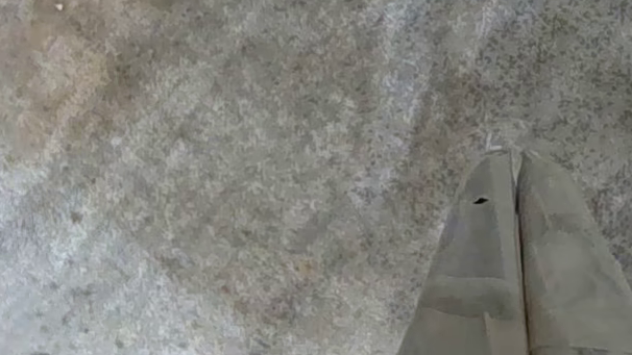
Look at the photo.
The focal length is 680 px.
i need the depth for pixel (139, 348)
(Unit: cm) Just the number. 59.9
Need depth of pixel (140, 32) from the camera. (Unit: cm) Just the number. 55.0
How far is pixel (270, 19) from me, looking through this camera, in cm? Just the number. 52.4
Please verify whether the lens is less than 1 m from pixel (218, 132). yes
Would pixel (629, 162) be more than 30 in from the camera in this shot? no
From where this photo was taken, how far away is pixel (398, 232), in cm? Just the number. 52.9
